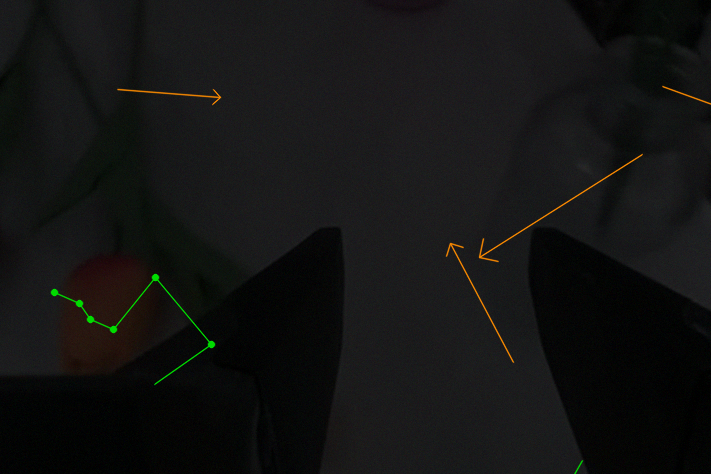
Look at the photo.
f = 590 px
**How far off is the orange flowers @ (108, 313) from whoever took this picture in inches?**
8.7 inches

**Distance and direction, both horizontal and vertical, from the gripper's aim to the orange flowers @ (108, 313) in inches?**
left: 4.5 inches, then down: 3.0 inches

